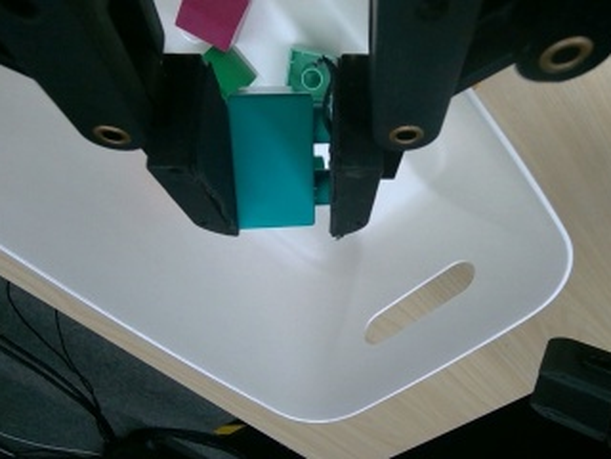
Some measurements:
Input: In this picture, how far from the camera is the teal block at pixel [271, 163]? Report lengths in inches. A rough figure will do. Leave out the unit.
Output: 4
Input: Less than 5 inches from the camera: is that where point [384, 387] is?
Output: no
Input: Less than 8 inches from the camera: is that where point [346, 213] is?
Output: yes
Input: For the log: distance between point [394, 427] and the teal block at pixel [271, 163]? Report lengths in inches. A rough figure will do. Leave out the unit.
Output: 19
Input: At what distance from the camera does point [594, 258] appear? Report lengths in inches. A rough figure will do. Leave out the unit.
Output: 14
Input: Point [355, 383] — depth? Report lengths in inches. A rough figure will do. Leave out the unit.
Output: 10
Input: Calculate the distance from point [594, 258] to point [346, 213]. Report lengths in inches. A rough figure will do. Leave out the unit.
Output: 14
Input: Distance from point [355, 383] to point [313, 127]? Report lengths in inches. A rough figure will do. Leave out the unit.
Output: 8
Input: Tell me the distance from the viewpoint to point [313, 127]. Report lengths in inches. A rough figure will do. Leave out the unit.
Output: 4
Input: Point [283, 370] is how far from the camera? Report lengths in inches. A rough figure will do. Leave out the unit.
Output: 10
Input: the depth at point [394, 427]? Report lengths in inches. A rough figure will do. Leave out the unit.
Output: 20
